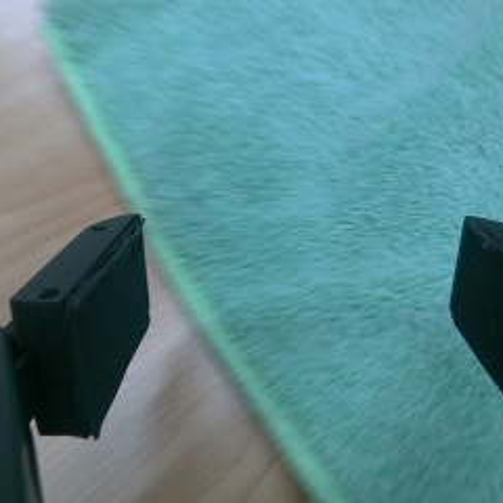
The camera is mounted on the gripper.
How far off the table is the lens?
Roughly 13.4 centimeters
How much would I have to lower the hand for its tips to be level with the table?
Roughly 4.0 centimeters
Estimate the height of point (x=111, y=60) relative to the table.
Roughly 0.0 centimeters
